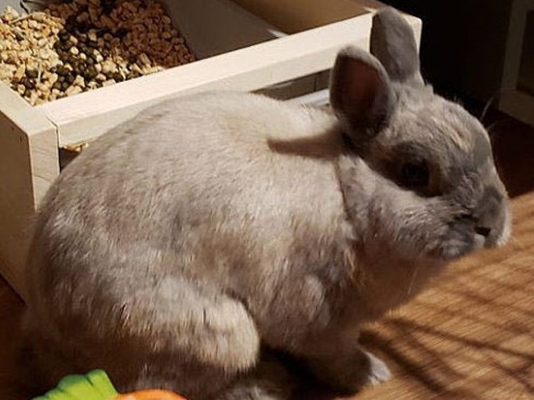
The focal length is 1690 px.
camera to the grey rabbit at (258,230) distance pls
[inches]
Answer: 36.1 in
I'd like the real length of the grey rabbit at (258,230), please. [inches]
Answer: 10.8 in
